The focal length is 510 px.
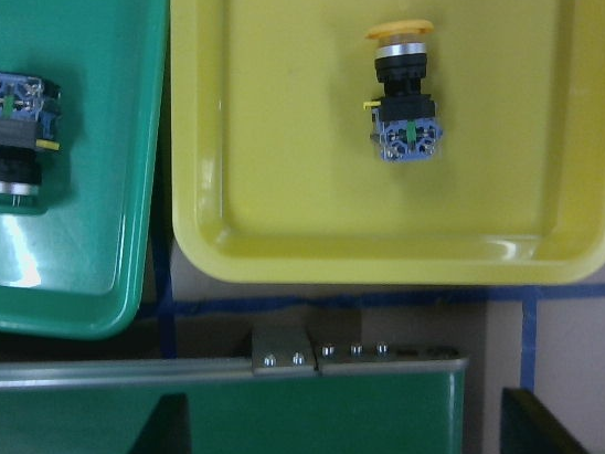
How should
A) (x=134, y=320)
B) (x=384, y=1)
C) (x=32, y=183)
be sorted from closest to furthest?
(x=32, y=183) → (x=384, y=1) → (x=134, y=320)

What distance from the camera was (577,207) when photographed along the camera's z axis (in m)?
0.314

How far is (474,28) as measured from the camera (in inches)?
12.15

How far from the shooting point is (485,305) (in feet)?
1.109

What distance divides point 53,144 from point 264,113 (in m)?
0.120

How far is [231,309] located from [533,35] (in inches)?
9.96

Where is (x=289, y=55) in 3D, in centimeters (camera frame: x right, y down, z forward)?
(-0.8, -10.2, 30.4)

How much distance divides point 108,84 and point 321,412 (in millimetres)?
221

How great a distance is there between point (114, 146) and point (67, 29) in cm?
7.1

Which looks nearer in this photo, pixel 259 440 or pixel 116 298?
pixel 259 440

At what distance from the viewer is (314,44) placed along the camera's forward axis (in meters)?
0.305

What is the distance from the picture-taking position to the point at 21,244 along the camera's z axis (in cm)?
31.2

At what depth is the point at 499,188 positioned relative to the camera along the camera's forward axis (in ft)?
1.065

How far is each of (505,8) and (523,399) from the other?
0.838ft

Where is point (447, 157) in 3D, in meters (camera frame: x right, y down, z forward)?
(0.091, -0.043, 0.320)

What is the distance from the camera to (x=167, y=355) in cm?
33.0

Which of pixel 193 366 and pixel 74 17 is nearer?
pixel 193 366

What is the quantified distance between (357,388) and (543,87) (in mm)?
214

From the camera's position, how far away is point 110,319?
298mm

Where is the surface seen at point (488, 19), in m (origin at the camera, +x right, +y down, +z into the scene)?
(0.113, -0.126, 0.308)

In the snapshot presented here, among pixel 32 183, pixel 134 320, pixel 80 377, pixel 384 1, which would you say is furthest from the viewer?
pixel 134 320

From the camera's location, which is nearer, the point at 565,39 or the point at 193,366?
the point at 193,366

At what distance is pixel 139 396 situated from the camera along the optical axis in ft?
0.854
